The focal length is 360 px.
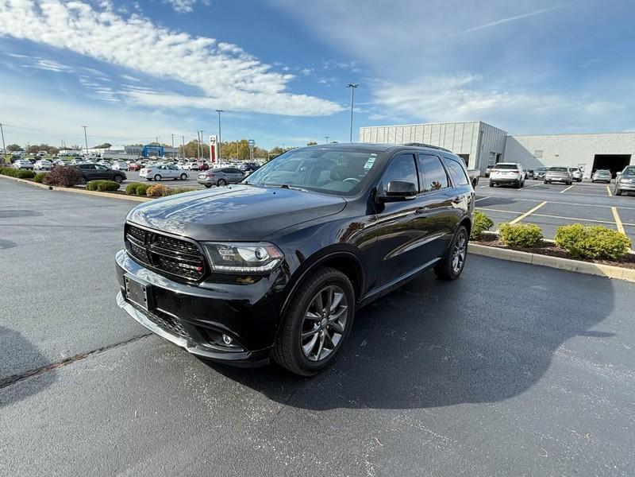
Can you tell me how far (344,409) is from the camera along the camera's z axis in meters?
2.43

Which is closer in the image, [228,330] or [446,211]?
[228,330]

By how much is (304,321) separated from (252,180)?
1988 millimetres

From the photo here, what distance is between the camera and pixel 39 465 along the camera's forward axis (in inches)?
75.2

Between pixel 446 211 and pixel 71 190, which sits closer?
pixel 446 211

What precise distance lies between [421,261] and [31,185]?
25.9 metres

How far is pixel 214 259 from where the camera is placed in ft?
7.31

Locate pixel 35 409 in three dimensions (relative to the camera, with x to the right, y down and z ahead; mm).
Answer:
(-1841, 1111, 2322)

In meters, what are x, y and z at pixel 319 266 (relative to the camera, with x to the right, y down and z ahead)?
(0.01, 0.20, 2.57)

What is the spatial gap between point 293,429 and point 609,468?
5.93 feet

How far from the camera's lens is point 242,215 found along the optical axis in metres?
2.43

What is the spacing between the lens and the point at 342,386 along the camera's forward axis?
104 inches

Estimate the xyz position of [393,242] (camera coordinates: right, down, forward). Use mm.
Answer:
(715, 41, 3357)

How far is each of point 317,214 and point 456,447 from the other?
1728mm

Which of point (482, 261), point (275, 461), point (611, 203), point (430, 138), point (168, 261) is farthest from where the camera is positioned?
point (430, 138)

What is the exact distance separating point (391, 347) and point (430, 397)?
2.20 ft

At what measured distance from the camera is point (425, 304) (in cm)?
419

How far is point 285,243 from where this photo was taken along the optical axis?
2311 millimetres

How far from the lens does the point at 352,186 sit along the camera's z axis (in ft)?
10.5

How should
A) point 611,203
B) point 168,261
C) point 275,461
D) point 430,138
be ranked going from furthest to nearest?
point 430,138 > point 611,203 > point 168,261 > point 275,461

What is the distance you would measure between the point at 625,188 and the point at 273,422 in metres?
25.5

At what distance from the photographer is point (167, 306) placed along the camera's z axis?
2369mm
